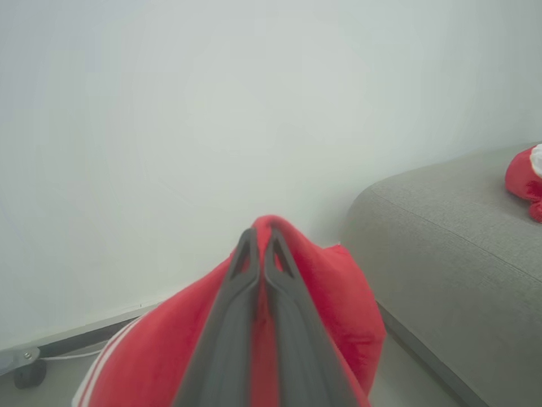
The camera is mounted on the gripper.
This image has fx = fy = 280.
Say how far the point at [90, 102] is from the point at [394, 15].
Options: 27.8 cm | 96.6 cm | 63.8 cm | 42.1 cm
63.8 cm
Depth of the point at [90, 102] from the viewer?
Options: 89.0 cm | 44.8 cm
44.8 cm
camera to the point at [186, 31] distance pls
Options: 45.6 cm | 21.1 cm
45.6 cm
